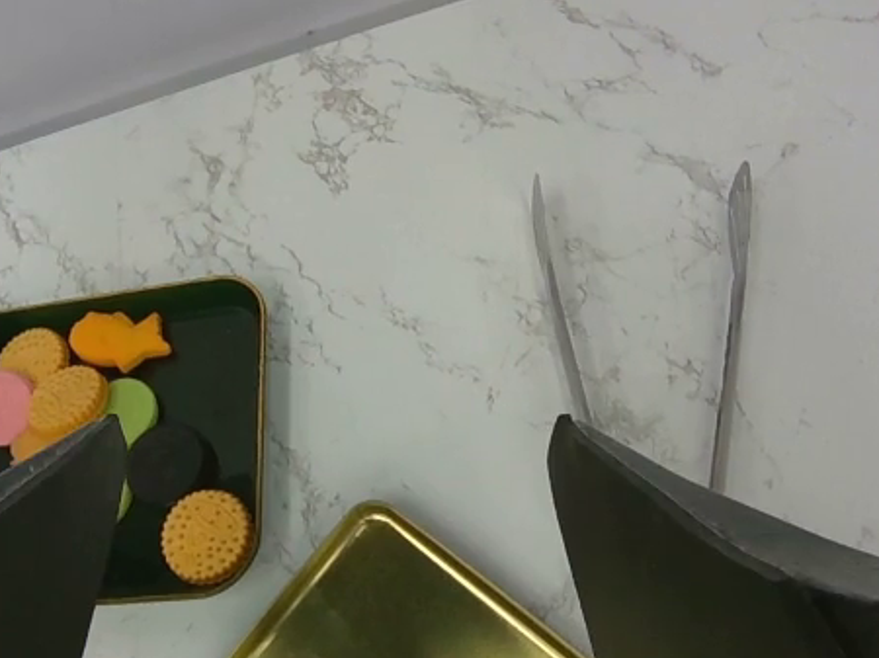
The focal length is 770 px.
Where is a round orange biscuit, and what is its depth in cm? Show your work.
Position in the image: (209, 532)
Endpoints: (207, 491), (207, 584)
Span in pixels = 584 - 491 = 93 px
Real span ≈ 4.7 cm
Distance from the camera = focal length · real span / span in pixels = 770 · 4.7 / 93 = 38.9 cm
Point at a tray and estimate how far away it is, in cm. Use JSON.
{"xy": [209, 385], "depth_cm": 44.0}
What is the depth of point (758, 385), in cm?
37.1
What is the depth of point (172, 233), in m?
0.50
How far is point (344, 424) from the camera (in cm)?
41.3
